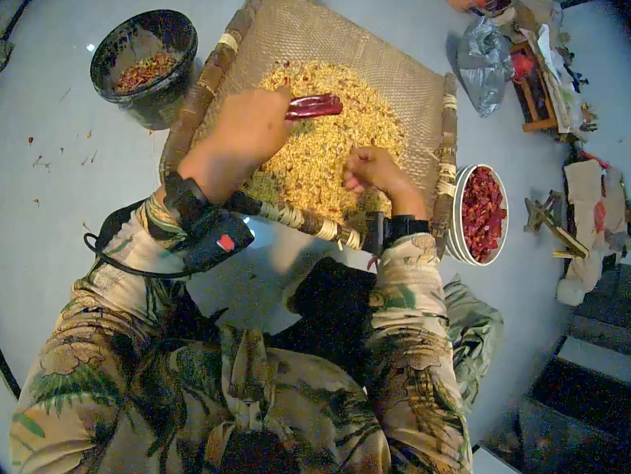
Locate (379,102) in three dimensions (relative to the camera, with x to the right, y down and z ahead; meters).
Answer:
(0.159, -0.323, 0.530)

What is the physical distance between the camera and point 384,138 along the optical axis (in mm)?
515

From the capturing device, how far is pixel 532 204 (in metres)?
1.266

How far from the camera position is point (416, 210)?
354mm

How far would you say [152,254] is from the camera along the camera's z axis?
0.198 m

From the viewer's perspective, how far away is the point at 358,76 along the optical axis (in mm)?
508

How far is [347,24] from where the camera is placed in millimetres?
473

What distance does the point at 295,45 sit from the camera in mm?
443

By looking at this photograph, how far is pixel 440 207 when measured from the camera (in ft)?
1.638

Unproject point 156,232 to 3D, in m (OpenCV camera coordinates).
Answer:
(-0.148, -0.004, 0.200)

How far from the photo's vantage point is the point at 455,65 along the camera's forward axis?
0.907 metres
